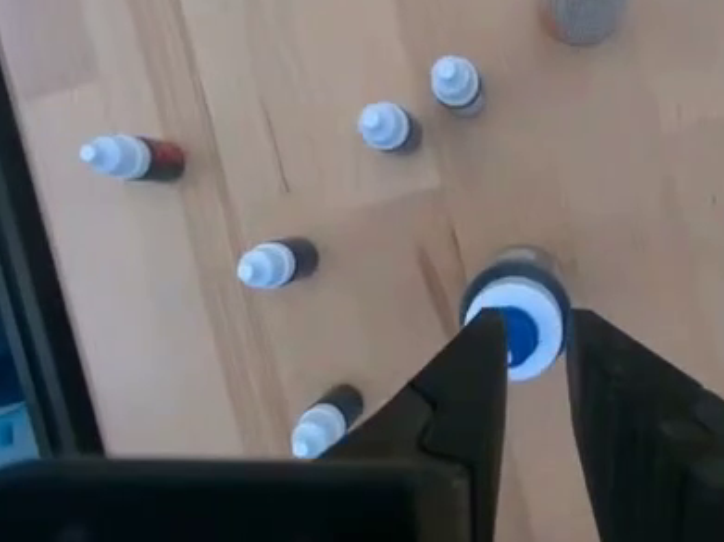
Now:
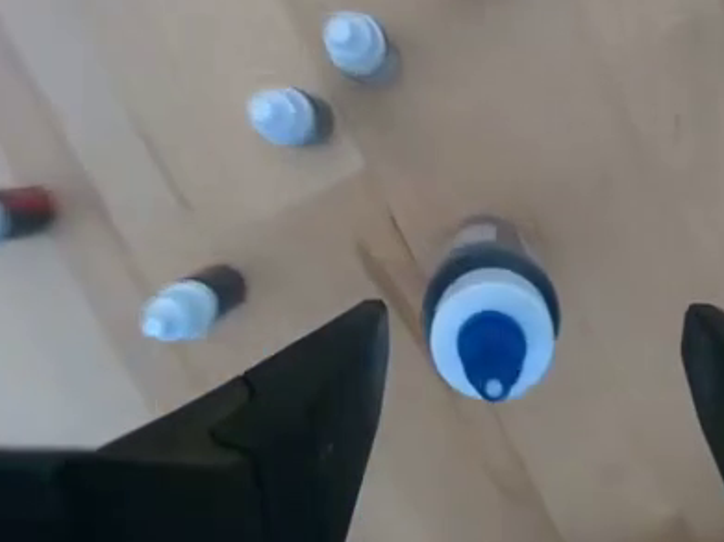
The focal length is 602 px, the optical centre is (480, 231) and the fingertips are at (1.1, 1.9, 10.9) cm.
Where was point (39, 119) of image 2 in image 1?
[193, 91]
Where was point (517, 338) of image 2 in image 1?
[532, 332]
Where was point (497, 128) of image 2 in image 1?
[556, 174]
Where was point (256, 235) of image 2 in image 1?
[336, 220]
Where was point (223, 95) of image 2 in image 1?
[339, 99]
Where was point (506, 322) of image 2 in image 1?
[527, 319]
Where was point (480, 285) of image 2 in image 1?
[511, 283]
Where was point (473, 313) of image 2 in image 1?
[503, 305]
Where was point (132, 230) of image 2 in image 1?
[240, 194]
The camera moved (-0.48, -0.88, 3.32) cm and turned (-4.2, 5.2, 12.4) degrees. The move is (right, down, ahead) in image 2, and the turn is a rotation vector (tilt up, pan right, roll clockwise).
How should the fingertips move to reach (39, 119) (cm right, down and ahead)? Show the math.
In image 1: (193, 91)
Lens distortion: small
Without the rotation = (193, 91) rotated by (4.2, -5.2, -12.4) degrees = (87, 112)
Disparity in x = 87 − 39 = 48 px
Pixels from centre = 87 − 480 = -393 px
Depth = (focal length × move right − pixels from centre × move ahead) / disparity = (602 × (-0.48) − (-393) × 3.32) / 48 = (-288.96 − (-1304.76)) / 48 = 1015.8 / 48 = 21.2 cm
Right of the camera ≈ -15.7 cm
Down from the camera ≈ -4.0 cm
Offset = (right, down, depth) − fingertips = (-15.7, -4.0, 21.2) − (1.1, 1.9, 10.9) = (-16.8, -5.9, 10.3) cm
Between the fingers? no
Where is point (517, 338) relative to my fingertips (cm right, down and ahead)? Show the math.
In image 1: (532, 332)
Lens distortion: small
Without the rotation = (532, 332) rotated by (4.2, -5.2, -12.4) degrees = (493, 280)
Disparity in y = 280 − 338 = -58 px
Pixels from centre = 280 − 231 = 49 px
Depth = (focal length × move down − pixels from centre × move ahead) / disparity = (602 × (-0.88) − 49 × 3.32) / (-58) = (-529.76 − 162.68) / (-58) = -692.44 / (-58) = 11.9 cm
Right of the camera = (x − centre x) × depth / focal length = (517 − 480) × 11.9 / 602 = 0.7 cm
Down from the camera = (y − centre y) × depth / focal length = (338 − 231) × 11.9 / 602 = 2.1 cm
Offset = (right, down, depth) − fingertips = (0.7, 2.1, 11.9) − (1.1, 1.9, 10.9) = (-0.4, 0.2, 1.0) cm
Between the fingers? maybe
